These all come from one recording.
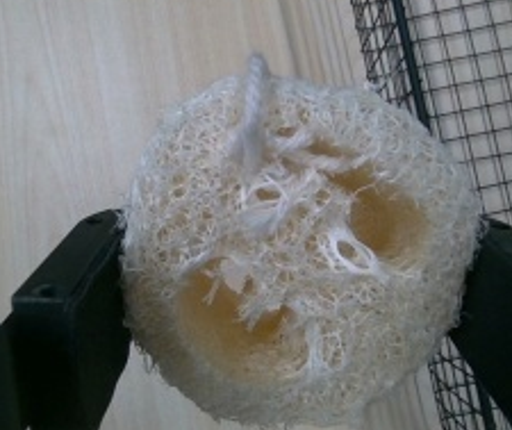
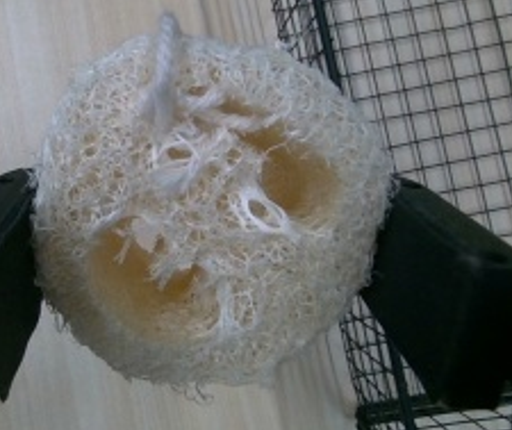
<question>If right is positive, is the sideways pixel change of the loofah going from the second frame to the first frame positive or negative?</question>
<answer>positive</answer>
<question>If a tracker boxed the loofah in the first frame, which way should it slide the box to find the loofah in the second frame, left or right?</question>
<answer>left</answer>
